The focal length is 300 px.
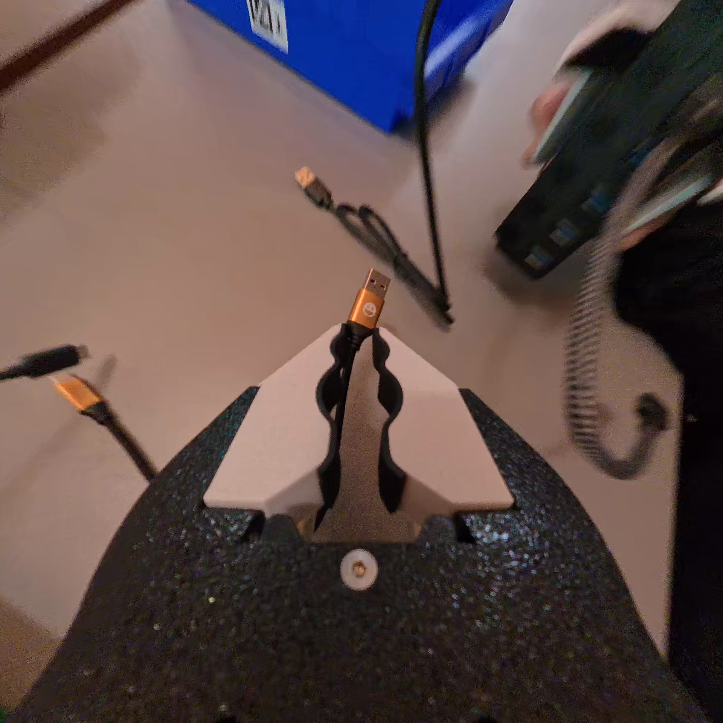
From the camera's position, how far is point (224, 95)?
0.263 m

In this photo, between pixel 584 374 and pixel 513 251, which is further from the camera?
pixel 513 251

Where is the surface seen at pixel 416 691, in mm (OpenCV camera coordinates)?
(7, 42, 38)

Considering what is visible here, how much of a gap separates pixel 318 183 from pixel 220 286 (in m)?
0.113

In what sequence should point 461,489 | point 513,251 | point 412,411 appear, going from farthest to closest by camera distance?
point 513,251 → point 412,411 → point 461,489

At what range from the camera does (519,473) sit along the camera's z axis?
70 millimetres

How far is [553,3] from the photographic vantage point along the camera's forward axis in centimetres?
41.4

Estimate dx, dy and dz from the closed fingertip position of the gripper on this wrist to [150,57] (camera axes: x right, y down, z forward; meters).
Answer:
(-0.181, -0.246, 0.107)

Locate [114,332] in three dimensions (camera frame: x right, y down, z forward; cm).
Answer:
(-15.6, -1.8, 19.2)

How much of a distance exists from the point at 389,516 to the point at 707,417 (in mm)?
300

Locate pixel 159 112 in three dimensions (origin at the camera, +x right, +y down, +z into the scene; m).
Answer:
(-0.163, -0.202, 0.245)

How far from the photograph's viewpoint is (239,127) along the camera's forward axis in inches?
10.06

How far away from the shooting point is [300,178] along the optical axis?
0.239 metres

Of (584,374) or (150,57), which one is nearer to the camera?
(584,374)

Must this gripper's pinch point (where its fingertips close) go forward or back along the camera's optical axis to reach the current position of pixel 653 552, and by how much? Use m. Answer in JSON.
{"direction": "forward", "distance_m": 0.058}

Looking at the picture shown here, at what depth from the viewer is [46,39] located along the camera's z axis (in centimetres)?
24.6

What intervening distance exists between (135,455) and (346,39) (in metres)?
0.329

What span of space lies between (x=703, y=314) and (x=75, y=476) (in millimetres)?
434

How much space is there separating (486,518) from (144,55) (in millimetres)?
412

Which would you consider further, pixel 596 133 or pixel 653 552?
pixel 653 552

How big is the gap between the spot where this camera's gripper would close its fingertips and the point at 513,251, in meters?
0.130

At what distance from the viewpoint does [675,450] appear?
0.239m

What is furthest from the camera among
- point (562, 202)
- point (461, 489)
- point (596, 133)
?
point (562, 202)

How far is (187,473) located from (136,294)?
7.27 inches

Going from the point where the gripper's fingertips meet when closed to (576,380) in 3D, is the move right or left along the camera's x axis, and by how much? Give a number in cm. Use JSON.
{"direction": "right", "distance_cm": 6.1}

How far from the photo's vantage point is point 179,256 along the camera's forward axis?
21.4 cm

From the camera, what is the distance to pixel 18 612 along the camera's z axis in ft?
0.482
